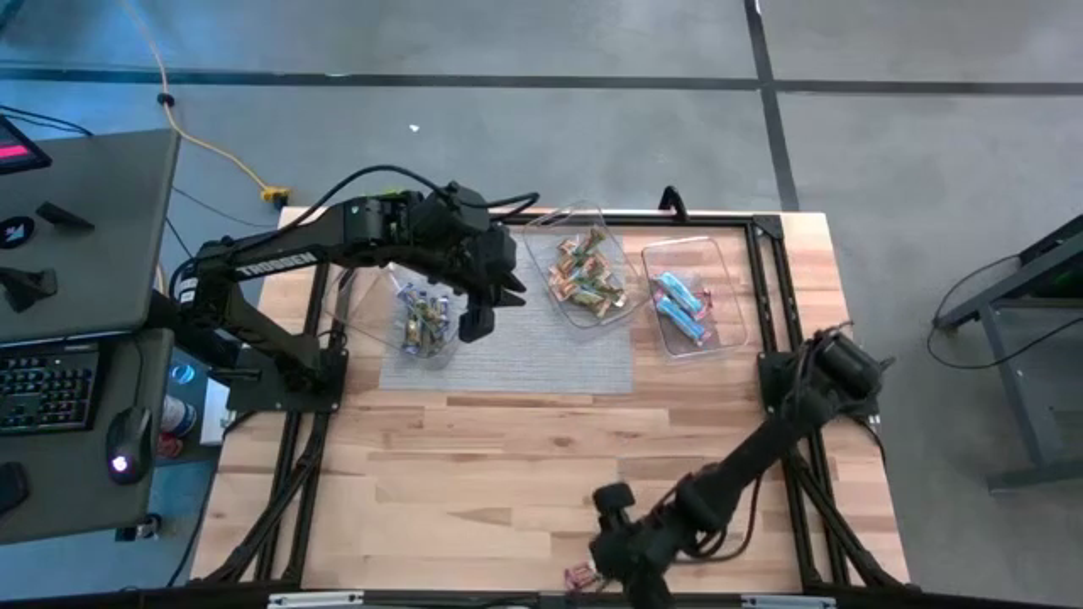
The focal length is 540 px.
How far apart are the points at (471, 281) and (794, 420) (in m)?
0.428
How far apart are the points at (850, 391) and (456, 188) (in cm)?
53.7
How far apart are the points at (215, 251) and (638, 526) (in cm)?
65.5
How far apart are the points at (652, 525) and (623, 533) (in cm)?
7.3
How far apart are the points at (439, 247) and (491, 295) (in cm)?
10.9
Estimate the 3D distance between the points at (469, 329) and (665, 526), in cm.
35.9
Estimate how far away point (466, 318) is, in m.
0.692
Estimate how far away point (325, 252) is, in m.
0.610
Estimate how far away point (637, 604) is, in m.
0.756
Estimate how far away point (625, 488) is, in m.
0.851
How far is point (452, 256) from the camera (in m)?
0.677
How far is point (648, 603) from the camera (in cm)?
75.0
